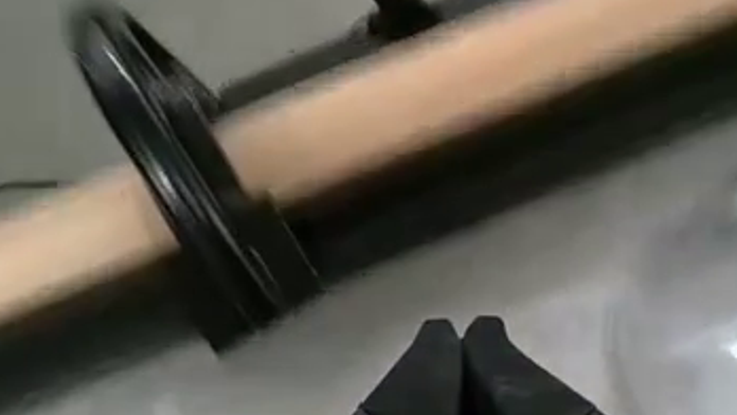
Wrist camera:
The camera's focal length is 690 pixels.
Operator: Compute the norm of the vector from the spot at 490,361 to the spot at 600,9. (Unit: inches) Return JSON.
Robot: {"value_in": 3.5}
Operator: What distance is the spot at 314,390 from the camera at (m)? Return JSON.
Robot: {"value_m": 0.156}
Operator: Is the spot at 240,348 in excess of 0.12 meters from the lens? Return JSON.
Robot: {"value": true}
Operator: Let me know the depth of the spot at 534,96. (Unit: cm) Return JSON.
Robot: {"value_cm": 14.2}
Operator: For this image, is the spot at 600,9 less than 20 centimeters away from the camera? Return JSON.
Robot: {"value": true}
